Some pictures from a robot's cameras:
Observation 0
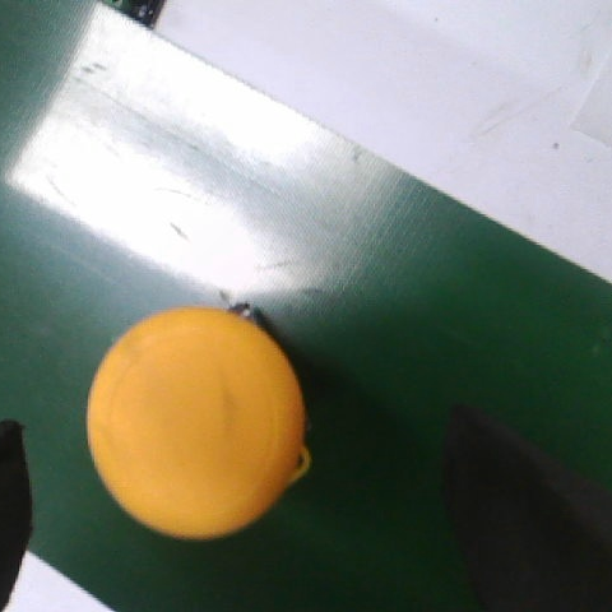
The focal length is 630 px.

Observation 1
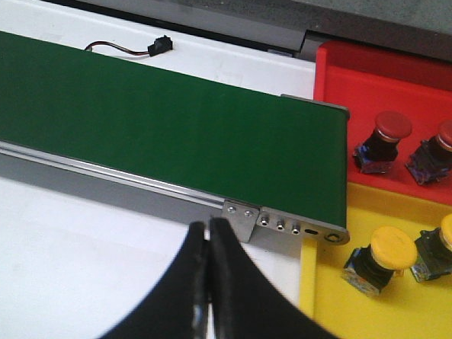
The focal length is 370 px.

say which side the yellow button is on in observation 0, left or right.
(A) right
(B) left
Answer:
(B)
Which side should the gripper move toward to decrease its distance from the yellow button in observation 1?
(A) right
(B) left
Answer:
(A)
